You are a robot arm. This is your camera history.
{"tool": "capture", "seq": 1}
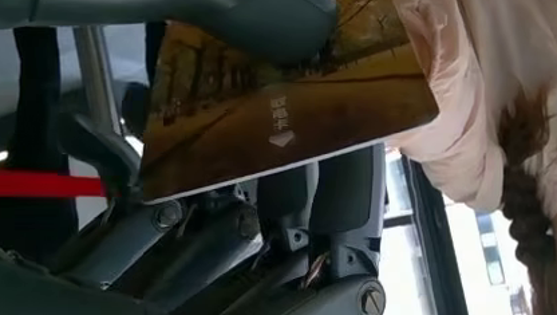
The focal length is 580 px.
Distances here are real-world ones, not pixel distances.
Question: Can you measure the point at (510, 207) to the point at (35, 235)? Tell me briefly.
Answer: approx 4.9 ft

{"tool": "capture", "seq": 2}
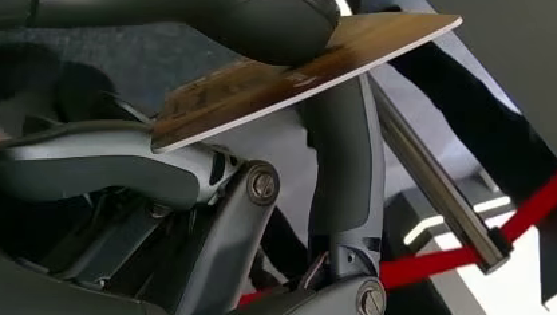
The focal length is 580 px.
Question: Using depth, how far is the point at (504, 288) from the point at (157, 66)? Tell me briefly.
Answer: It's about 8.1 ft.

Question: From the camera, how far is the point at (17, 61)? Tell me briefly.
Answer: 4.5 ft.

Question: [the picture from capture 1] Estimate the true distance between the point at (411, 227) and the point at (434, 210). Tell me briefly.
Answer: 0.6 ft or so.

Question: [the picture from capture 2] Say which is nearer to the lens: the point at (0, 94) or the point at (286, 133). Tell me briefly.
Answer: Looks like the point at (0, 94).

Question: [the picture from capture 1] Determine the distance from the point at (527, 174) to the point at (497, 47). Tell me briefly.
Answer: Just about 0.5 ft.

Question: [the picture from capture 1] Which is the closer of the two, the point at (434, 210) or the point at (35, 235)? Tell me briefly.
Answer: It's the point at (35, 235).

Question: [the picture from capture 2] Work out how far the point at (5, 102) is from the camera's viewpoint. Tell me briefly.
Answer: It's about 4.6 ft away.

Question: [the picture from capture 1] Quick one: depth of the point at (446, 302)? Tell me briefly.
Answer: It's roughly 10.9 ft from the lens.

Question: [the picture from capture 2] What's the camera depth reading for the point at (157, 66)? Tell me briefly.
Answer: It's 5.5 ft away.

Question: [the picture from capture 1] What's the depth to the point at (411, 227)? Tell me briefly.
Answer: Estimated at 11.3 ft.

